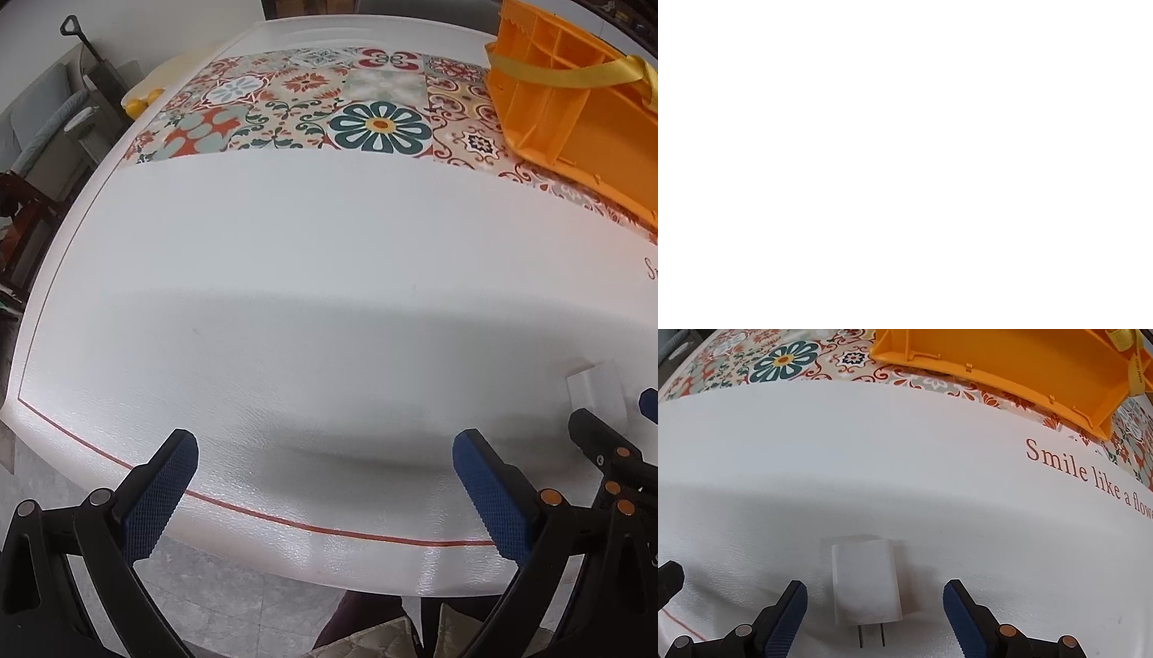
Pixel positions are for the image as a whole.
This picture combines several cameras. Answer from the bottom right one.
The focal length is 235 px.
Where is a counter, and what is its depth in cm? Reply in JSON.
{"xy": [833, 474], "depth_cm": 16.7}
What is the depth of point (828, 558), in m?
0.149
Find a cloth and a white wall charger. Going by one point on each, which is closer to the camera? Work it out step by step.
Cloth: at (783, 361), depth ≈ 22.1 cm
White wall charger: at (867, 582), depth ≈ 12.3 cm
Comparison: 12.3 < 22.1
Closer to the camera: white wall charger
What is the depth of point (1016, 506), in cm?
15.3
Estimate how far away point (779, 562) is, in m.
0.150
